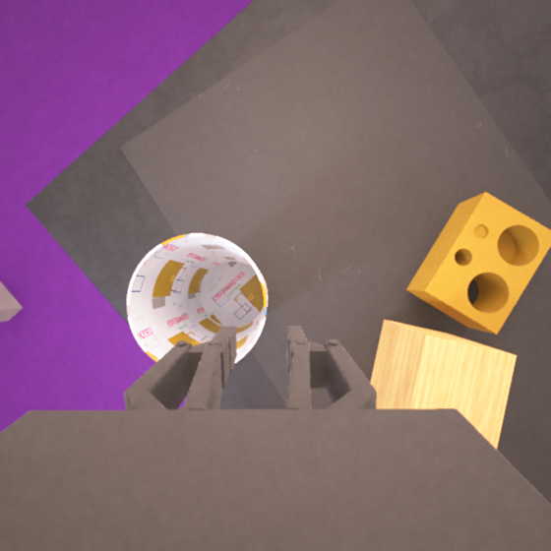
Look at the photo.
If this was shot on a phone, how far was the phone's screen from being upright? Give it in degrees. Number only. 88
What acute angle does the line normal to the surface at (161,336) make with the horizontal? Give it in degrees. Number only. 3
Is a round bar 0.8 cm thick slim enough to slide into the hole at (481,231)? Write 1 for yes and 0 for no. 1
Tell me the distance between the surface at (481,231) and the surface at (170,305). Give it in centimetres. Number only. 32.4
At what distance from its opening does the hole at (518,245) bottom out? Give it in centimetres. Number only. 3.1
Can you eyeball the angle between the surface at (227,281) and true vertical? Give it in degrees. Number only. 90
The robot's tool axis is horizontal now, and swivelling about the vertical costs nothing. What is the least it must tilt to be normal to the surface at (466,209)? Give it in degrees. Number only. 0
